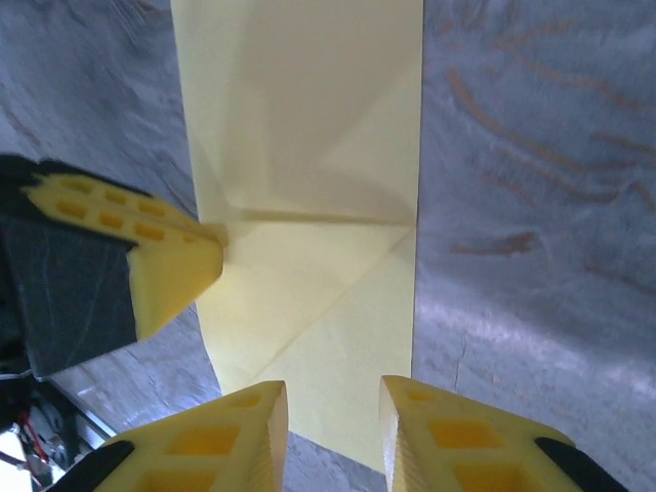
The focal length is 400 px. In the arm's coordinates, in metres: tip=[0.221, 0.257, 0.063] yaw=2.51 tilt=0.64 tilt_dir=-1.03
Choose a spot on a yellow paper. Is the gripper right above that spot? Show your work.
Yellow paper: at (301, 91)
Where the gripper would land: (415, 326)
Gap right in the image ≈ -0.041 m
Gap up in the image ≈ 0.078 m
Image right, in the arm's axes = (cos(yaw), sin(yaw)) = (cos(2.51), sin(2.51)) = (-0.807, 0.590)
Image up, in the arm's axes = (-sin(yaw), cos(yaw)) = (-0.590, -0.807)
Move = gap right × image right + gap up × image up = -0.041 × (-0.807, 0.590) + 0.078 × (-0.590, -0.807) = (-0.013, -0.087) m
Goal = tip + move = (0.221, 0.257) + (-0.013, -0.087) = (0.208, 0.170) m
Length of the move = √((-0.013)² + (-0.087)²) = 0.088 m
Lined up (within 0.02 m)? 0.088 ≥ 0.02, so no
